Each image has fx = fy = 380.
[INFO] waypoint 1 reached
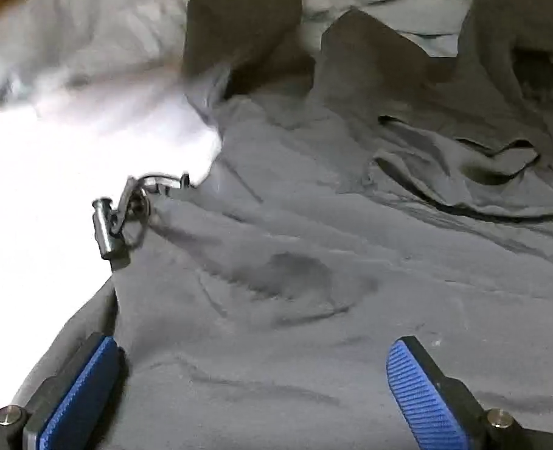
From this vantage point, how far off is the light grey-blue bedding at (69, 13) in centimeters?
45.0cm

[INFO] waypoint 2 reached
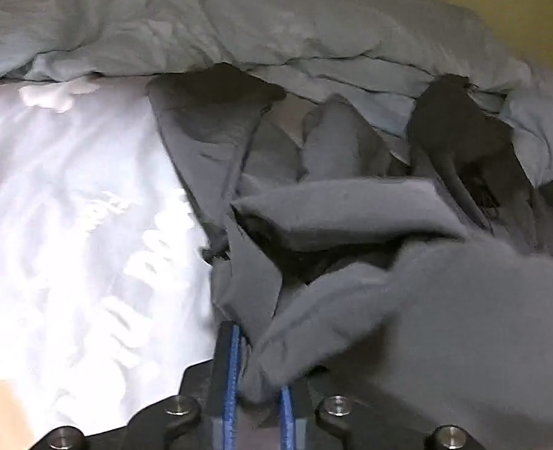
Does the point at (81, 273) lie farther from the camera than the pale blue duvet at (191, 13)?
No

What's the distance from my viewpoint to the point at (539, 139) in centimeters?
60.5cm

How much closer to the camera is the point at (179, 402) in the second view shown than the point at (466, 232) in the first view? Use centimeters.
8.8cm

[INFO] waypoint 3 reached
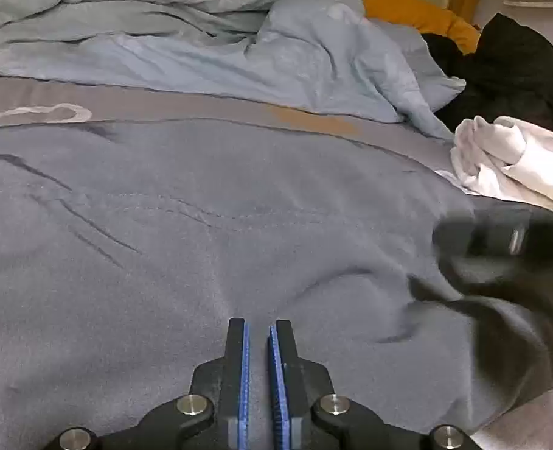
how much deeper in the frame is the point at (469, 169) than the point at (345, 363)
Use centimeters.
31.9cm

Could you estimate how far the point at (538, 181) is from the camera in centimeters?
37.0cm

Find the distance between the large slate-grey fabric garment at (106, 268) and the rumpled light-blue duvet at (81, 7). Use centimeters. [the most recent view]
50.8cm

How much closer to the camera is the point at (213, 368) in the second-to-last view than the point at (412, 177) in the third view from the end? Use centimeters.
10.0cm

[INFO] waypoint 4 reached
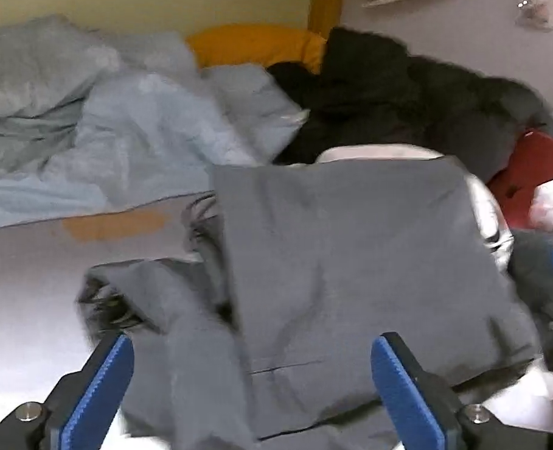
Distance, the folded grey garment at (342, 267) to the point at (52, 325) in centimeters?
24.4cm

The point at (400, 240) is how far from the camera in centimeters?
22.5cm

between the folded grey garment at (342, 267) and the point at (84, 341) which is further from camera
The point at (84, 341)

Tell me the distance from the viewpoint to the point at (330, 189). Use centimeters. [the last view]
22.9cm

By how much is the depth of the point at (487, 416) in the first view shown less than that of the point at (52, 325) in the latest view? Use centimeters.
20.1cm

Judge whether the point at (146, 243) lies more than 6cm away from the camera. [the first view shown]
Yes

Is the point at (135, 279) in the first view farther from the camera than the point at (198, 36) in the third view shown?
No

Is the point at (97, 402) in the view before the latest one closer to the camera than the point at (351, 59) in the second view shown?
Yes

